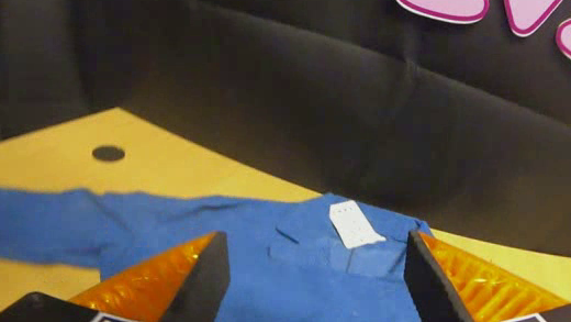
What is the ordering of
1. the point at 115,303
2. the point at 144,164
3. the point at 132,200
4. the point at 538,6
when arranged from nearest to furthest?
the point at 115,303, the point at 538,6, the point at 132,200, the point at 144,164

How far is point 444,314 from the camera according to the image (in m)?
0.10

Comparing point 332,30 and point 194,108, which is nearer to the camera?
point 332,30

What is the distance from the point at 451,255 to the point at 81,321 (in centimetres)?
12.9

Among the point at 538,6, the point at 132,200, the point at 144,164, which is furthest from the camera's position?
the point at 144,164

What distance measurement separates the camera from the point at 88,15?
1.761 feet

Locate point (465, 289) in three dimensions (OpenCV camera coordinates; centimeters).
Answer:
(5.8, 5.1, 10.0)

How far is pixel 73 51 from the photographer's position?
0.60 meters

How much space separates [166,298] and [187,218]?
0.30 meters

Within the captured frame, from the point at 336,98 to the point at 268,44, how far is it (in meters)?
0.12

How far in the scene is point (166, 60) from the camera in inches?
20.31

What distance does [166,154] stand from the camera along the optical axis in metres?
0.52

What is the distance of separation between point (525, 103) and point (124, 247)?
0.48 m

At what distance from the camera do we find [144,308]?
94 mm

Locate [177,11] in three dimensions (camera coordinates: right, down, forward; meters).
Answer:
(-0.167, -0.245, 0.462)

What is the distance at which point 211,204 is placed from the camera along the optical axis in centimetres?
42.4

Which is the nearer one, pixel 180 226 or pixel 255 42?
pixel 180 226

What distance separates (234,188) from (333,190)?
0.14 m

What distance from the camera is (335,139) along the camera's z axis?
1.540 feet

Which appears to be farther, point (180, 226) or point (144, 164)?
point (144, 164)

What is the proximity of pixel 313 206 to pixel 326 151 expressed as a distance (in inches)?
3.48

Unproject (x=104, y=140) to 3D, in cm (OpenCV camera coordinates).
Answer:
(-28.9, -2.7, 50.9)

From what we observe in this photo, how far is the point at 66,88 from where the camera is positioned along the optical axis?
0.64 meters
